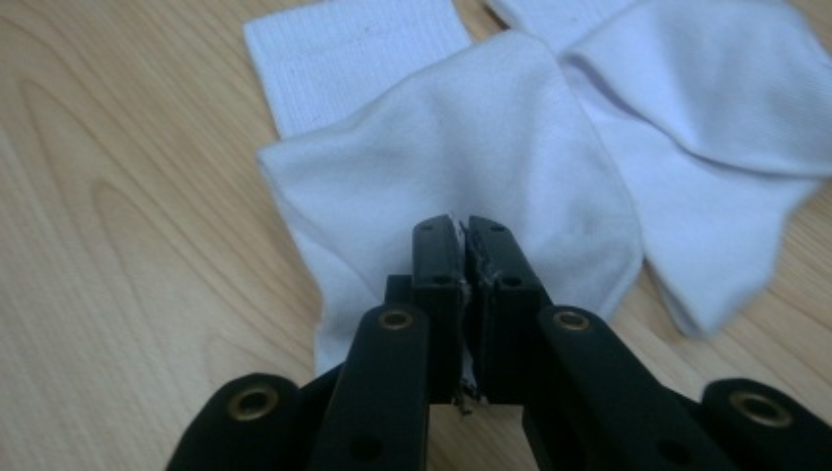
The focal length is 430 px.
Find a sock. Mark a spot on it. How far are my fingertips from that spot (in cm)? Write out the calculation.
Where the fingertips would meet: at (449, 260), depth ≈ 11.2 cm
Sock: at (471, 142), depth ≈ 9.7 cm
Forward = object depth − fingertip depth = 9.7 − 11.2 = -1.5 cm
Right of the fingertips ≈ 0.4 cm
Down from the fingertips ≈ -2.8 cm
Total distance = √(forward² + right² + down²) = √((-1.5)² + 0.4² + (-2.8)²) = 3.2 cm
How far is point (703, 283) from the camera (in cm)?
11.4
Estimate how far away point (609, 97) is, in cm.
13.2
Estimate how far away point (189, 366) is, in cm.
10.5
